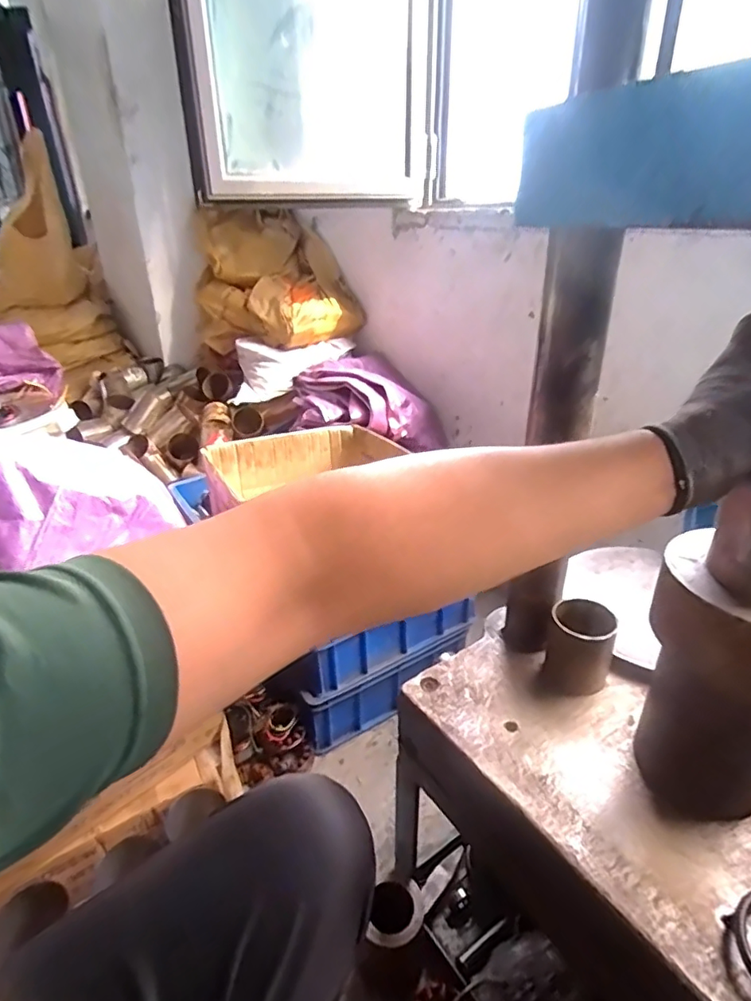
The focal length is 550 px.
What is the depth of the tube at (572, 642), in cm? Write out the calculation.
Opposite edges: (590, 600), (568, 697)
True span ≈ 11.3 cm
Span in pixels = √((590 − 568)² + (697 − 600)²) = 99 px
Distance from the camera = focal length × true span / span in pixels = 550 × 11.3 / 99 = 62.8 cm
